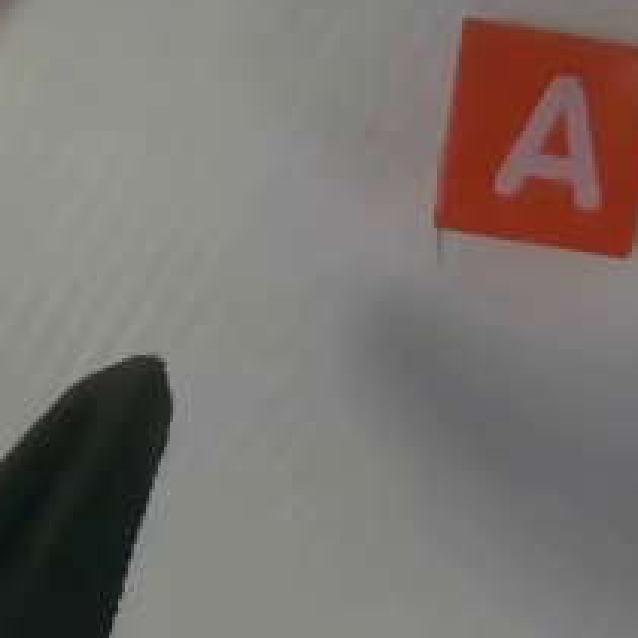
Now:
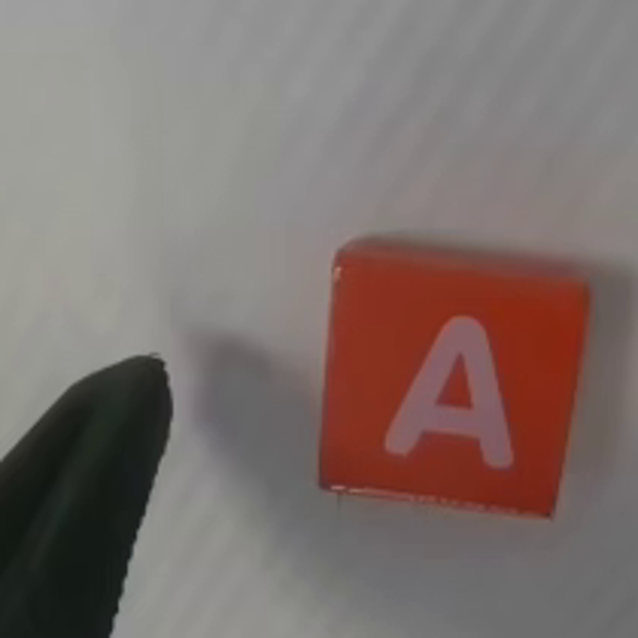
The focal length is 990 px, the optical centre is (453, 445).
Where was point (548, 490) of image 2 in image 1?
[628, 233]
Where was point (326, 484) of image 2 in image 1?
[442, 220]
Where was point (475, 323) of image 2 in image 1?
[576, 82]
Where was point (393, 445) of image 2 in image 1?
[501, 186]
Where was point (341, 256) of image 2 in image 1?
[468, 21]
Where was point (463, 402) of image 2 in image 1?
[561, 151]
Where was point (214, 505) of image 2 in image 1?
[330, 262]
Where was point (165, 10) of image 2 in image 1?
out of view
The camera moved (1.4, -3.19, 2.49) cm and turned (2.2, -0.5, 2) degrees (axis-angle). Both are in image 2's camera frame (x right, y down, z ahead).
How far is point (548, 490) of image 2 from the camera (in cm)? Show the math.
Match in image 1: (628, 233)
Lens distortion: small
Without the rotation = (628, 233) rotated by (-2.2, 0.5, -2) degrees = (629, 266)
Disparity in y = 266 - 490 = -224 px
Pixels from centre = 266 - 445 = -179 px
Depth = (focal length * move down - pixels from centre * move ahead) / disparity = (990 * (-3.19) - (-179) * 2.49) / (-224) = (-3158.1 - (-445.71)) / (-224) = -2712.39 / (-224) = 12.1 cm
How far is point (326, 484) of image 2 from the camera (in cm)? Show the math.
Match in image 1: (442, 220)
Lens distortion: small
Without the rotation = (442, 220) rotated by (-2.2, 0.5, -2) degrees = (444, 260)
Disparity in y = 260 - 484 = -224 px
Pixels from centre = 260 - 445 = -185 px
Depth = (focal length * move down - pixels from centre * move ahead) / disparity = (990 * (-3.19) - (-185) * 2.49) / (-224) = (-3158.1 - (-460.65)) / (-224) = -2697.45 / (-224) = 12.0 cm
